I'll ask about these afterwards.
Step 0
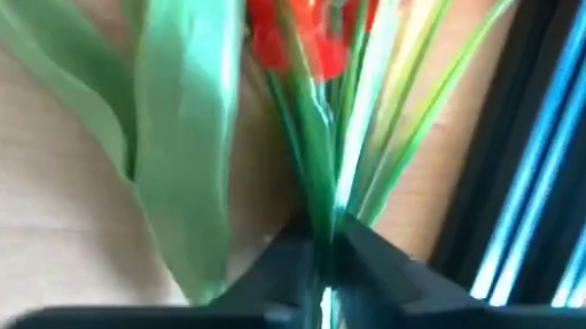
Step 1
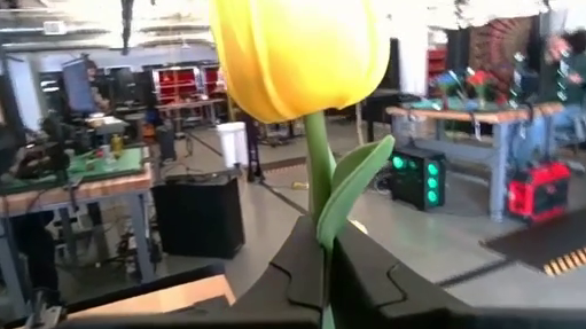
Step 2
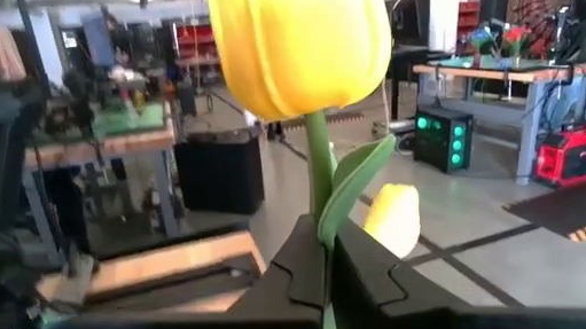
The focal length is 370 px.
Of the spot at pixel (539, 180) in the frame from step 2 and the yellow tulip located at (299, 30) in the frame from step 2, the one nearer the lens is the yellow tulip located at (299, 30) in the frame from step 2.
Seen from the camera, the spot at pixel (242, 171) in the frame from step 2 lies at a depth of 2.710 m.
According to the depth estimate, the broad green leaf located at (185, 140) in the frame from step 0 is 0.076 m from the camera.
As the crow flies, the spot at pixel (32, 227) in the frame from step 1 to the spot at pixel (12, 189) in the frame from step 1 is 0.255 m.
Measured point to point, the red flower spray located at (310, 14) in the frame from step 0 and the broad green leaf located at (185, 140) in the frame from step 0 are 0.039 m apart.
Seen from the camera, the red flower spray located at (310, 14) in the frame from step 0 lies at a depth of 0.083 m.
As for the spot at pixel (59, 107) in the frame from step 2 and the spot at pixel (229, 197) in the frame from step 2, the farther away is the spot at pixel (229, 197) in the frame from step 2.
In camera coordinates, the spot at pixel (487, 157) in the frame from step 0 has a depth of 0.128 m.
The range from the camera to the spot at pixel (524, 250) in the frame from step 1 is 2.532 m.
